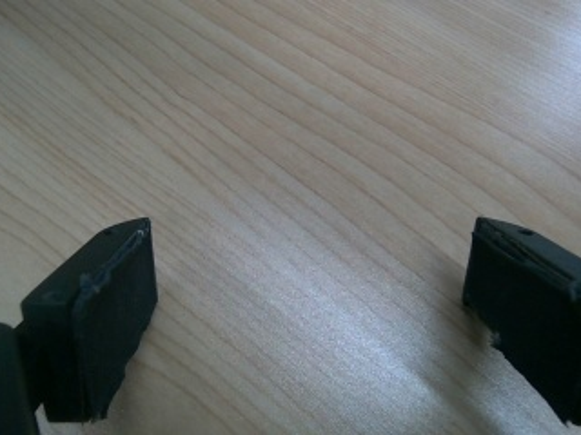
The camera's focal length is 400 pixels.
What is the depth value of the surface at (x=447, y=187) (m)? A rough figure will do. 0.12 m
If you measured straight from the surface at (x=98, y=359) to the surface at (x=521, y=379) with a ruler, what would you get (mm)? 92 mm
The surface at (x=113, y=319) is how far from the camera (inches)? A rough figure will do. 3 in
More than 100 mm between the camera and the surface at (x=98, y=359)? No
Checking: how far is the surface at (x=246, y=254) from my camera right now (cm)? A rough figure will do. 11 cm
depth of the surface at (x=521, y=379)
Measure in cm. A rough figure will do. 9 cm
